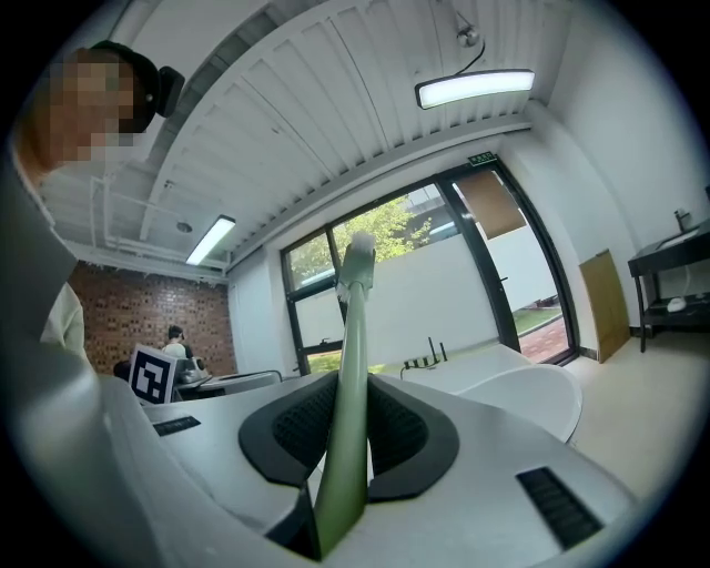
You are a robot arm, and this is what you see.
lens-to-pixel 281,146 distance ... 6 feet
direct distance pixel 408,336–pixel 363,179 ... 9 feet
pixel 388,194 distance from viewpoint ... 10 feet
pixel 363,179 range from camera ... 9 feet
